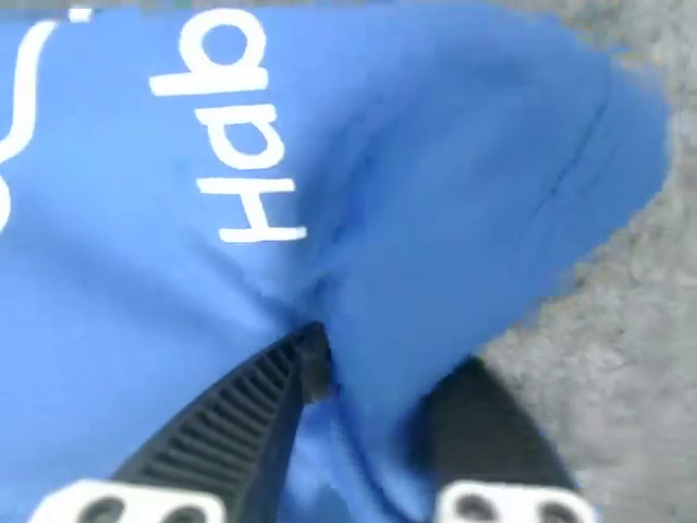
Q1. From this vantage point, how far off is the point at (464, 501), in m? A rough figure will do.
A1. 0.07 m

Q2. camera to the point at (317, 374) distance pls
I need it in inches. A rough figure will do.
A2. 5 in

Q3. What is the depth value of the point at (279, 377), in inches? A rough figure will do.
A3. 4 in

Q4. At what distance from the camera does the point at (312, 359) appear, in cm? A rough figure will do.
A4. 12 cm

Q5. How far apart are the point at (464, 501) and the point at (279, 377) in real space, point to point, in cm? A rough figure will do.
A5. 5 cm

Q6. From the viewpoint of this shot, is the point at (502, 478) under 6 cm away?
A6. nope

